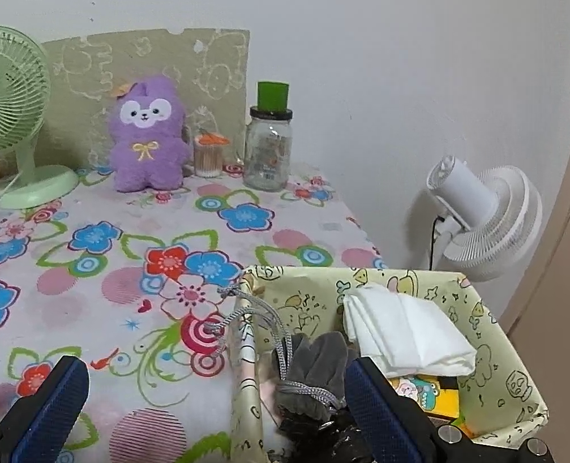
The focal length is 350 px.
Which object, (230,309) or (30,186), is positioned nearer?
(230,309)

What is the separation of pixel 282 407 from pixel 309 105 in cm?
62.2

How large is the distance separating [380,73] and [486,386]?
2.133 feet

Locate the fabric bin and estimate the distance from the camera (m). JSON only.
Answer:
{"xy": [501, 365], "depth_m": 0.205}

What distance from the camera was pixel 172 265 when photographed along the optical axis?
390 mm

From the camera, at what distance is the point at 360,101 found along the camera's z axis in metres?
0.706

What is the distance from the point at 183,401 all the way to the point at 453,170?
64.5cm

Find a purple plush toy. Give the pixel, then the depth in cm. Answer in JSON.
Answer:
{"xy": [149, 141], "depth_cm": 53.6}

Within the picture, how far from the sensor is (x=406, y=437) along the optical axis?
73 millimetres

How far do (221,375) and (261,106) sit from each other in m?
0.431

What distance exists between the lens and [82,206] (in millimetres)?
493

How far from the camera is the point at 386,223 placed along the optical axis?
873 mm

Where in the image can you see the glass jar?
(268, 150)

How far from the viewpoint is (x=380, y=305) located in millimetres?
220

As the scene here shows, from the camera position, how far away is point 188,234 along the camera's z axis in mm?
456

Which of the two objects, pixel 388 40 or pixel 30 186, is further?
pixel 388 40

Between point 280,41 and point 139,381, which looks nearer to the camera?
point 139,381

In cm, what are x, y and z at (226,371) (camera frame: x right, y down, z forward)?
(-4.7, 11.8, 27.6)

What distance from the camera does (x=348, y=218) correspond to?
55.8 centimetres

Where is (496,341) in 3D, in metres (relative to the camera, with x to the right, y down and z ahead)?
(0.163, 0.075, 0.217)
